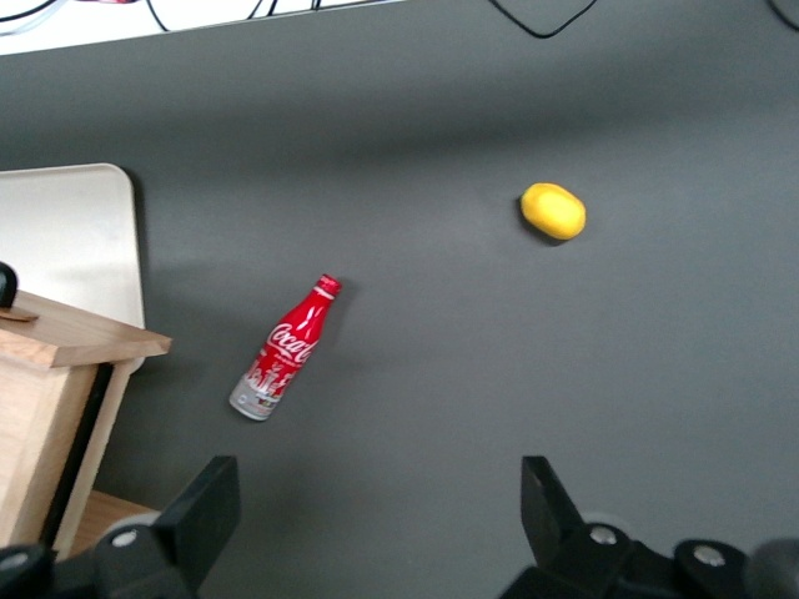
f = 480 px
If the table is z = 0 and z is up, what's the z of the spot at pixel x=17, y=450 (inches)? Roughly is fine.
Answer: 10 inches
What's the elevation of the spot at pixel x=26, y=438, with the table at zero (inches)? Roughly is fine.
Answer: 11 inches
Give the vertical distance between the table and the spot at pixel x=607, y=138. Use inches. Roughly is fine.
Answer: 0 inches
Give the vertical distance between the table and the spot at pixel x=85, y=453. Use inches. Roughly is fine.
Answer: 9 inches
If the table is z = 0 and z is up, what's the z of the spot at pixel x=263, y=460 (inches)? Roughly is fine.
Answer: 0 inches
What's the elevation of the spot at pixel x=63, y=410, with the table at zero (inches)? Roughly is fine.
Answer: 10 inches
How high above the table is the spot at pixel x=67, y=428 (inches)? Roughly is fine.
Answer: 10 inches
